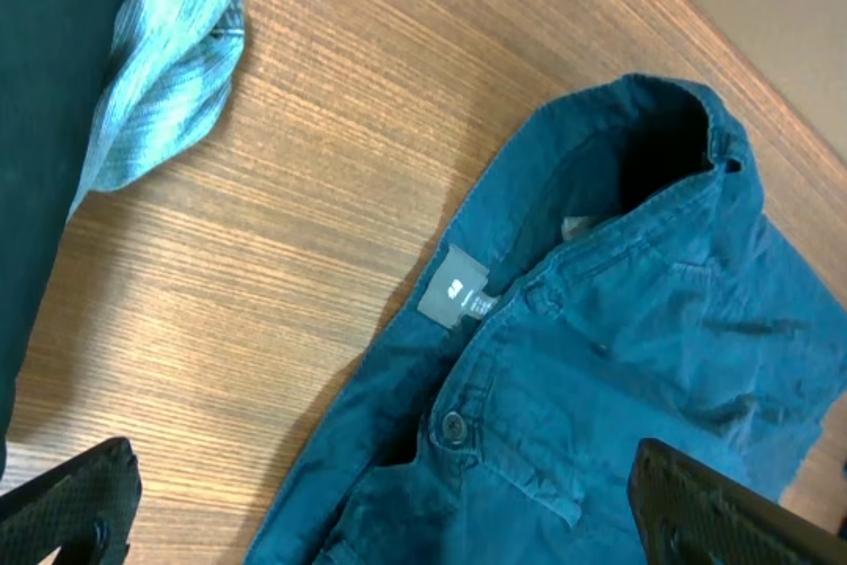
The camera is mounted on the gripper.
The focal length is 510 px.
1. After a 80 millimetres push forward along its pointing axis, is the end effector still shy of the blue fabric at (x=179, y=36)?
Yes
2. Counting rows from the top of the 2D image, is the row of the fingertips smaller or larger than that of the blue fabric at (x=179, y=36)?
Larger
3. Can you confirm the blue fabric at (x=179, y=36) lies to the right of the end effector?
No
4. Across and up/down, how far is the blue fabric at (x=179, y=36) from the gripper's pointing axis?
Left by 72 millimetres / up by 72 millimetres
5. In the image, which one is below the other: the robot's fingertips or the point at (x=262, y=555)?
The point at (x=262, y=555)
